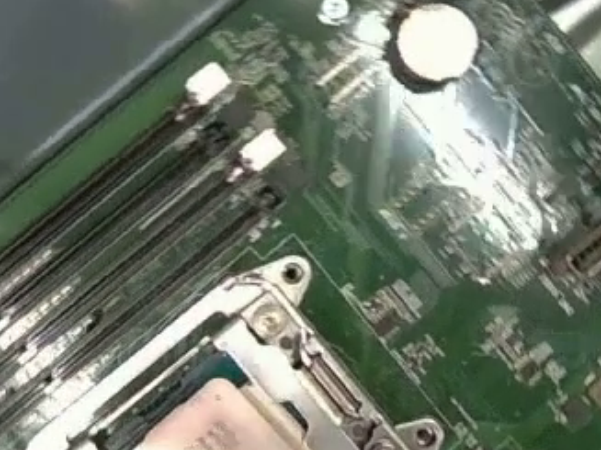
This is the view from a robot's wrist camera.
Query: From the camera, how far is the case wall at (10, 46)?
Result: roughly 11.6 cm
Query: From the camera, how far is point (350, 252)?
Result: roughly 19.4 cm
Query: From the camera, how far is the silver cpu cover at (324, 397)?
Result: roughly 18.7 cm
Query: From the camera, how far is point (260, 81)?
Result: roughly 19.2 cm
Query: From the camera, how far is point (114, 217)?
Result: roughly 18.5 cm
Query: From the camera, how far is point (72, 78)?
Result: roughly 15.3 cm
